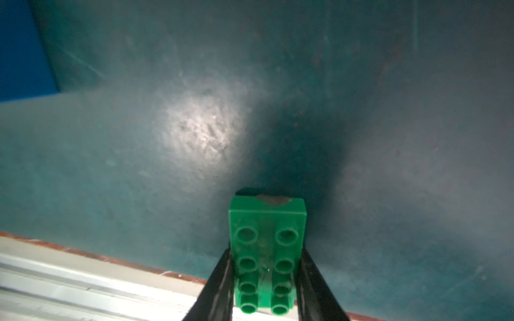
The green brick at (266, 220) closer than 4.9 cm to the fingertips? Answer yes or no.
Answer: yes
